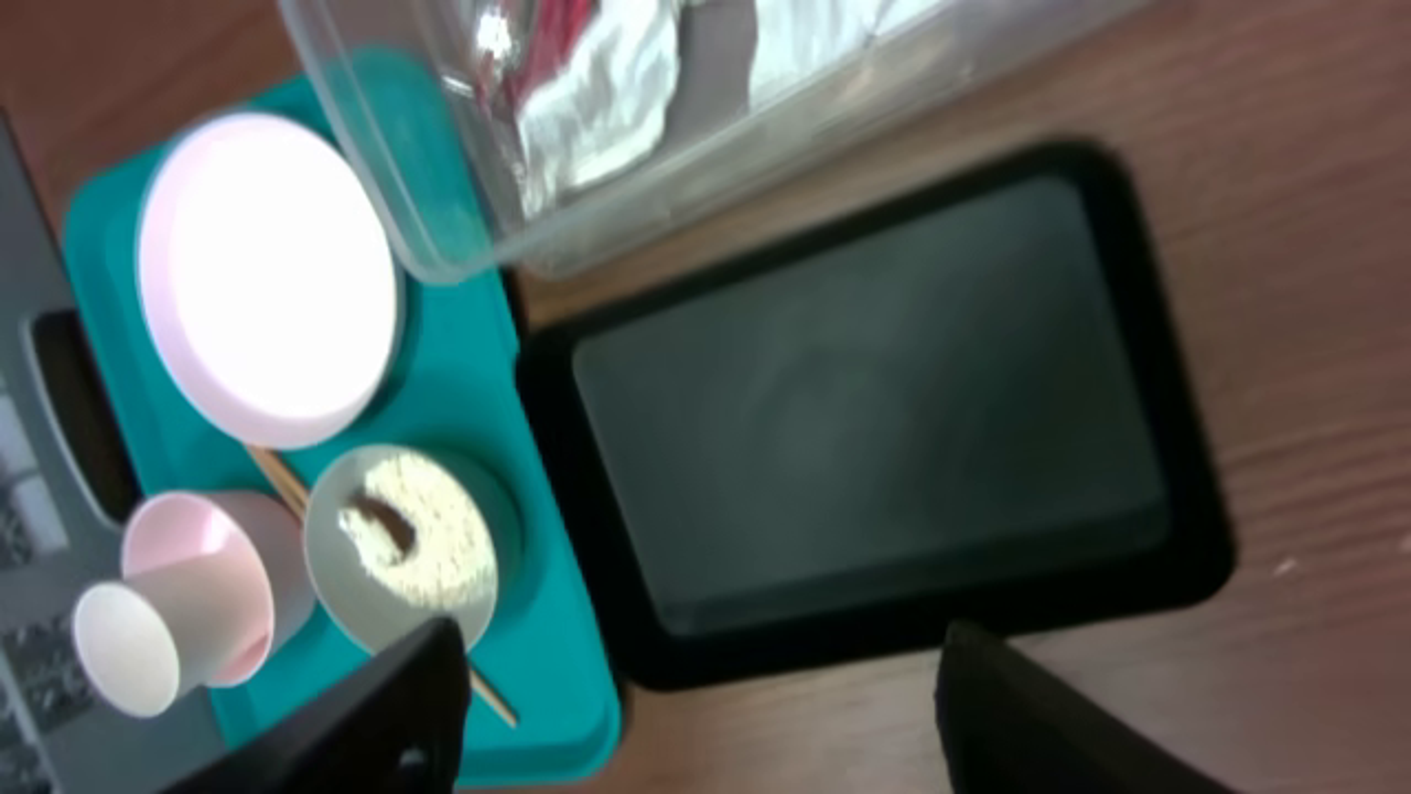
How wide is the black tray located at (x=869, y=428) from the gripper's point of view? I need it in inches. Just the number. 7.7
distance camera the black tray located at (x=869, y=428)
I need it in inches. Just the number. 13.2
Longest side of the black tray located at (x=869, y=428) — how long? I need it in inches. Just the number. 11.1
